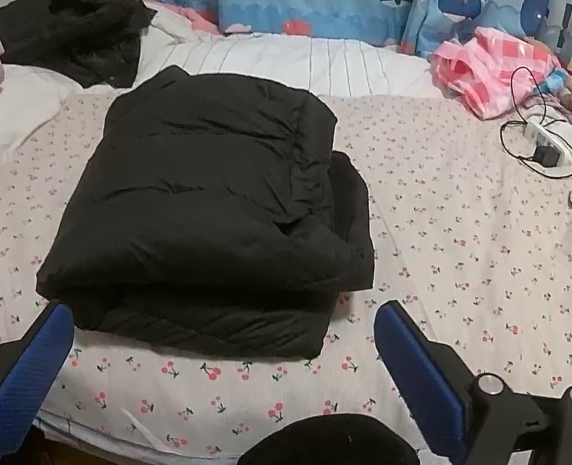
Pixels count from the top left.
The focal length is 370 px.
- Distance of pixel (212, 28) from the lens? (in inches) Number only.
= 43.8
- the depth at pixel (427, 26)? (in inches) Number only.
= 40.5
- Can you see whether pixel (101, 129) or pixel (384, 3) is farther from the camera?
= pixel (384, 3)
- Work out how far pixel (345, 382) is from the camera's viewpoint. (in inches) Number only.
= 12.4
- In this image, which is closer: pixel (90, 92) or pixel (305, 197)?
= pixel (305, 197)
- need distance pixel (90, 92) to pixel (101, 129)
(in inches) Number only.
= 8.1
